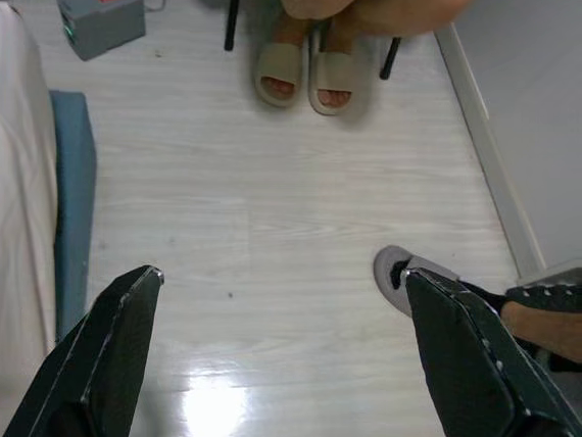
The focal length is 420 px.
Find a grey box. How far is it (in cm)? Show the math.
Pixel: (102, 15)
Edges: (65, 28), (144, 8)
Span in pixels = sqrt((144 - 65)^2 + (28 - 8)^2) = 81 px
True span: about 17.5 cm
Depth = focal length * true span / span in pixels = 420 * 17.5 / 81 = 90.7 cm
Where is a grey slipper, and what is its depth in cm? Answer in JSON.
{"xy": [392, 260], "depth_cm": 85.3}
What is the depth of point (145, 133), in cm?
90.0
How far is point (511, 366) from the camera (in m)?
0.07
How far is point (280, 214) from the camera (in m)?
0.88
